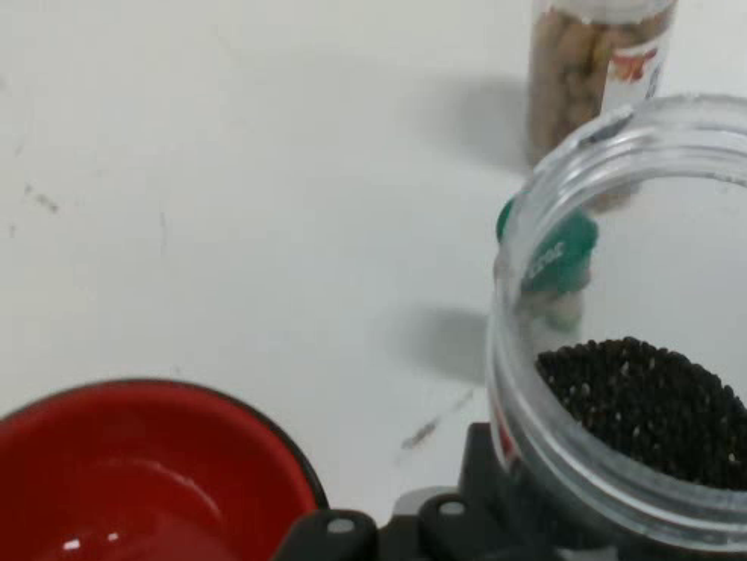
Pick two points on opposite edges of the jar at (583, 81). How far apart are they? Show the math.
Actual span ≈ 6.0 cm
Edge pixels: (529, 81), (656, 81)
Span in the image = 656 - 529 = 127 px
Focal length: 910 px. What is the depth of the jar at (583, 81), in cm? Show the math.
Depth = focal length * actual span / span in the image = 910 * 6.0 / 127 = 43.0 cm
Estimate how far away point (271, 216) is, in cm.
46.1
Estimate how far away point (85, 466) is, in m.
0.354
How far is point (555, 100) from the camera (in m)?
0.430
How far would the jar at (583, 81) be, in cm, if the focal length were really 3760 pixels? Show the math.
Depth = focal length * actual span / span in the image = 3760 * 6.0 / 127 = 177.6 cm
